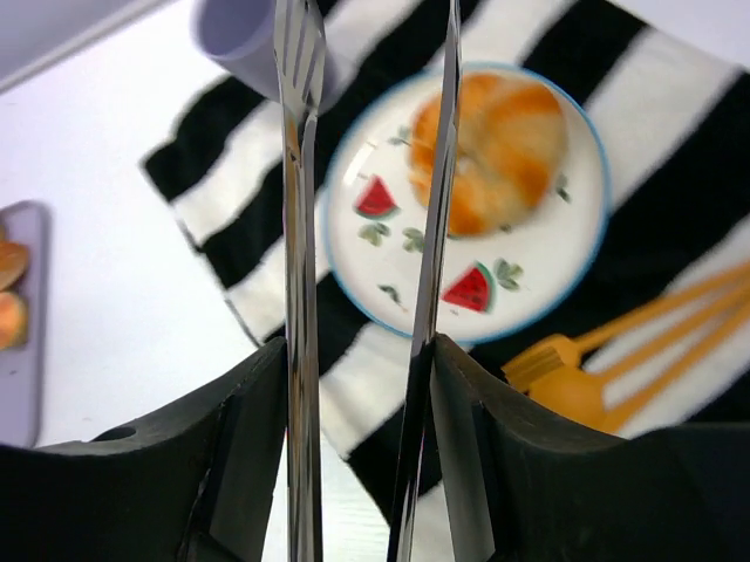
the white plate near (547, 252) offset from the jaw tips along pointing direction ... 130 millimetres
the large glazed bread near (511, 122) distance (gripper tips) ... 200 millimetres
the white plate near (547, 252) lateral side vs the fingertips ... right
